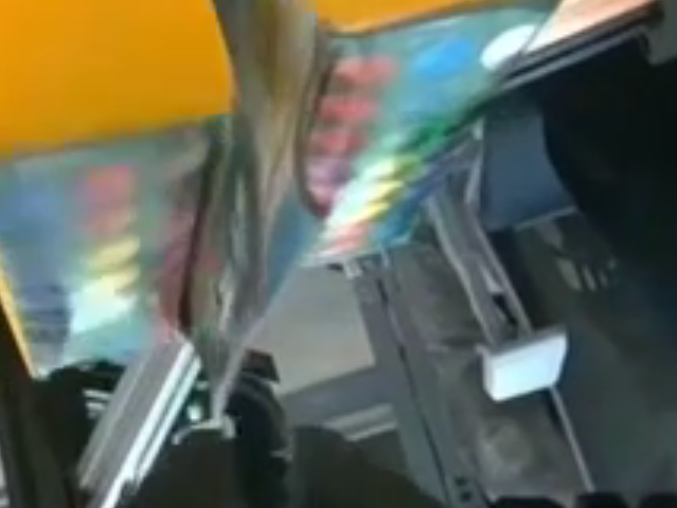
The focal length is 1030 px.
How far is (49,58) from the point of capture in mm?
96

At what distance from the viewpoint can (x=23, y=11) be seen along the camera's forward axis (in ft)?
0.315

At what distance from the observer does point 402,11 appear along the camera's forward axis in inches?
3.76

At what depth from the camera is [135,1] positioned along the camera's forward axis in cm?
9.8

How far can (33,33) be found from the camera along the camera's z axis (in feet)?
0.314

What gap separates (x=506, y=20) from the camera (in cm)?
10.0

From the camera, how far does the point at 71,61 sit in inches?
3.77

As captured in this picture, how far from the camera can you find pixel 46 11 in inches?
3.79

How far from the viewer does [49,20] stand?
9.6cm
